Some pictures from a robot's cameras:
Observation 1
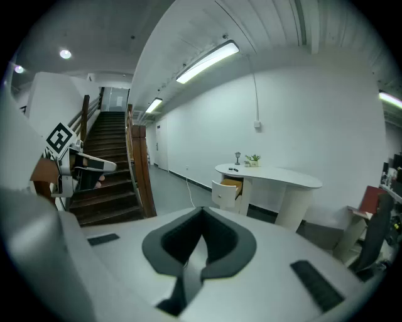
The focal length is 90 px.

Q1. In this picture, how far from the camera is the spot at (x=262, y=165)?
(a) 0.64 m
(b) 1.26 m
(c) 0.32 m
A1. b

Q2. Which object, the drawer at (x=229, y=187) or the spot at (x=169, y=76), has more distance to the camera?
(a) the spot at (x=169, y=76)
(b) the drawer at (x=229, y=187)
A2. a

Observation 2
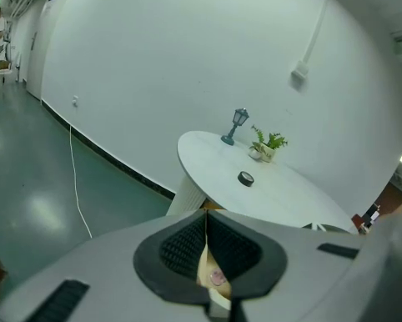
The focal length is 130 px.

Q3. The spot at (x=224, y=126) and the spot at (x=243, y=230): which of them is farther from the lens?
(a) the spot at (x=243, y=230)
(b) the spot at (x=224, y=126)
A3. b

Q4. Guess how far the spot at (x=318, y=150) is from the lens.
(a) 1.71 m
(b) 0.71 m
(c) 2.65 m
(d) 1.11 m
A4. b

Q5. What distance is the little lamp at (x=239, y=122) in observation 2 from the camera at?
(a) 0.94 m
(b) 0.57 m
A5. b

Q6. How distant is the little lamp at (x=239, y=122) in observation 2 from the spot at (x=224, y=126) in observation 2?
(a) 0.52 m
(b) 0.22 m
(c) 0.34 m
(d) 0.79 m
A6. b

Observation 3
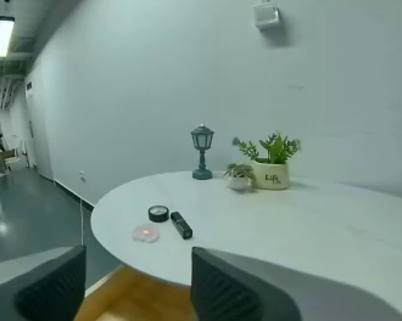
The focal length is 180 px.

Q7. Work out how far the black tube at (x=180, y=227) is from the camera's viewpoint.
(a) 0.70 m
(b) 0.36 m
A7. b

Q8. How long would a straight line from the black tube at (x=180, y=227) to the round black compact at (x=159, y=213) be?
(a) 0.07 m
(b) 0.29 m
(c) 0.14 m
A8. a

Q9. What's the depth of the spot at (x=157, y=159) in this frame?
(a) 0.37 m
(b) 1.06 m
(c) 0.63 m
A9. b

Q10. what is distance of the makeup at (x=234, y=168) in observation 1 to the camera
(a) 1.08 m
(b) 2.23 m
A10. a

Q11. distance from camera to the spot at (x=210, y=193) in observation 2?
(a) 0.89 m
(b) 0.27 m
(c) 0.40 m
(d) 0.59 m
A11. b

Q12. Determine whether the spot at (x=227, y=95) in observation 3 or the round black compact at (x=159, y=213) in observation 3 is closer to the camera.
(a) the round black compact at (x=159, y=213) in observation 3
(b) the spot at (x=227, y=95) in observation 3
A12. a

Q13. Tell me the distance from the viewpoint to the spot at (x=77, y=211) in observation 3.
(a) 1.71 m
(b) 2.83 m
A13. a

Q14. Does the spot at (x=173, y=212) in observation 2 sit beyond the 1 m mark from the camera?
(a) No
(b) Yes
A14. a

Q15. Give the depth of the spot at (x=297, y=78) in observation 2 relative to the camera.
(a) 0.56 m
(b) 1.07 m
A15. a

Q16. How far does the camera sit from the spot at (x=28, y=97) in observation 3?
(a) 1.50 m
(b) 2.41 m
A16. b

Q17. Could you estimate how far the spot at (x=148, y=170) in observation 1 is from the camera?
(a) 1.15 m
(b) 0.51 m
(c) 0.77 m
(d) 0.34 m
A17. a

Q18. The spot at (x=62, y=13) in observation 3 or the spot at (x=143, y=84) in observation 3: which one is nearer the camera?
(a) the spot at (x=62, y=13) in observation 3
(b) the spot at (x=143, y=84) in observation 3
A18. b

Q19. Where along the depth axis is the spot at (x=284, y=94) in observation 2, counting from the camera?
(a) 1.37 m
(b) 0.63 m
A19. b

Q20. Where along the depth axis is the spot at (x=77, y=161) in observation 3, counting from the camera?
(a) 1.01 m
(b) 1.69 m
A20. b

